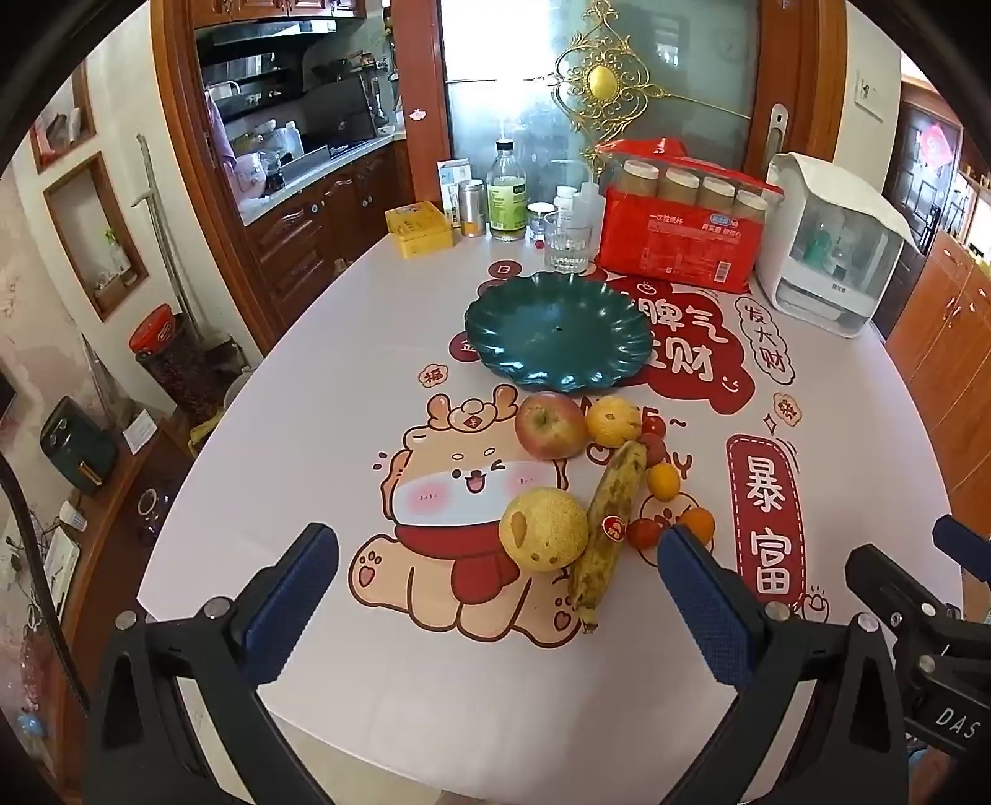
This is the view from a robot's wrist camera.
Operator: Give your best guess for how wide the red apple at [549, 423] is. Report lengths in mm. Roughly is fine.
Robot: 63 mm
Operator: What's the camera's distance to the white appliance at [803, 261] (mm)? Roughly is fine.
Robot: 438 mm
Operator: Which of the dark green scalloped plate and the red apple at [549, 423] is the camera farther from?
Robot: the dark green scalloped plate
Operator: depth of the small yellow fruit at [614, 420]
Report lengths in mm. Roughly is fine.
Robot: 343 mm
